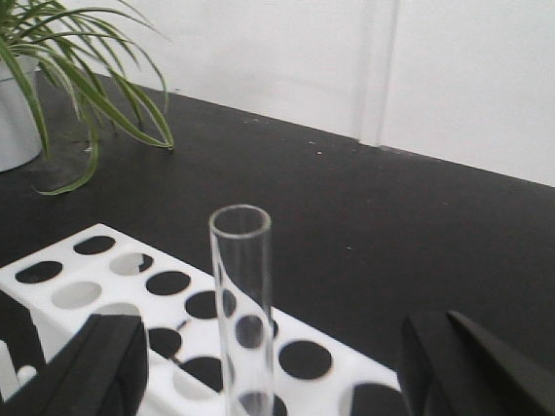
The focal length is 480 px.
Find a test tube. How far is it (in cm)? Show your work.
Position in the image: (240, 228)
Edges: (218, 323), (271, 322)
Size in the image = sqrt((271 - 218)^2 + (323 - 322)^2) = 53 px
True size: about 1.7 cm
Distance from the camera = focal length * true size / size in the image = 480 * 1.7 / 53 = 15.4 cm
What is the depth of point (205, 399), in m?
0.191
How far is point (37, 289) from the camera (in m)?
0.247
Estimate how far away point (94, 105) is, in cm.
65.7
